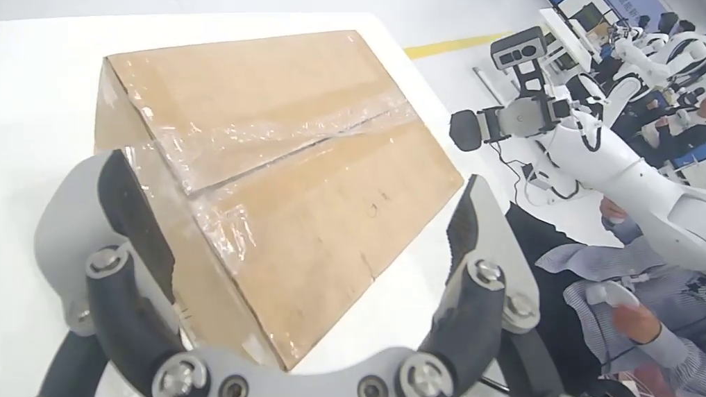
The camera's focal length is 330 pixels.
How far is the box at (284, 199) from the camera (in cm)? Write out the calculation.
True span ≈ 23.7 cm
Edges: (177, 47), (355, 299)
Apparent span = √((355 - 177)² + (299 - 47)²) = 309 px
Distance = focal length · true span / apparent span = 330 · 23.7 / 309 = 25.3 cm
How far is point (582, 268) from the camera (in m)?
0.871
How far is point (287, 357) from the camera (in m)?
0.195
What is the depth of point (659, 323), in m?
0.694
